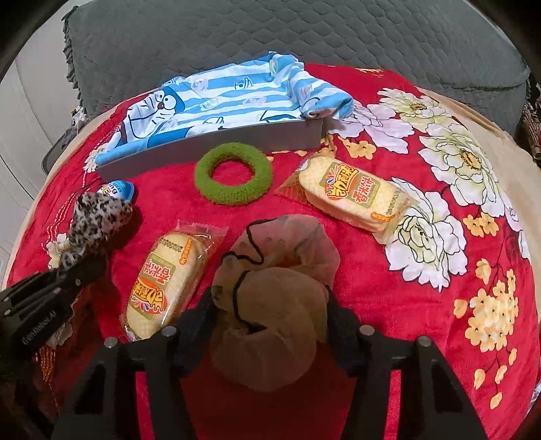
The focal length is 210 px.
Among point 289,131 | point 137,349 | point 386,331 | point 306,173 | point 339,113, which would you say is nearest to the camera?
point 137,349

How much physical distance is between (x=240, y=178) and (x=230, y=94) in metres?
0.23

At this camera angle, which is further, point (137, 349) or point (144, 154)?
point (144, 154)

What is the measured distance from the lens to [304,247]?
0.362 feet

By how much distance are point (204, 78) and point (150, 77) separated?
358mm

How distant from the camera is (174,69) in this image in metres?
0.43

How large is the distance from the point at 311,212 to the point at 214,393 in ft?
0.48

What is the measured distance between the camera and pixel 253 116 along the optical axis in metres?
0.25

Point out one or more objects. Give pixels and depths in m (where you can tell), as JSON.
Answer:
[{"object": "green fuzzy ring", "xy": [233, 151]}, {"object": "folded blue-striped cartoon shirt", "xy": [220, 98], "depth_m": 0.298}, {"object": "black cord", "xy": [236, 298]}]

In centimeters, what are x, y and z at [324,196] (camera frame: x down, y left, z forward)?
(-2.8, -3.8, 14.0)

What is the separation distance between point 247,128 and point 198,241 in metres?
0.13

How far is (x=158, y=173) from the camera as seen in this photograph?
0.700 feet

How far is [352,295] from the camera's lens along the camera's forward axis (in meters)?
0.12

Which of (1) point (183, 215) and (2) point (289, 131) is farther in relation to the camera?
(2) point (289, 131)

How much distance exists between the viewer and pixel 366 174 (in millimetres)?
137

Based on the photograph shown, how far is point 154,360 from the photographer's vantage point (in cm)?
5.4

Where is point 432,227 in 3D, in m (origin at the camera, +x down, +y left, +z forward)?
(-0.008, -0.143, 0.140)

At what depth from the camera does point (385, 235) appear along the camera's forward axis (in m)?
0.13
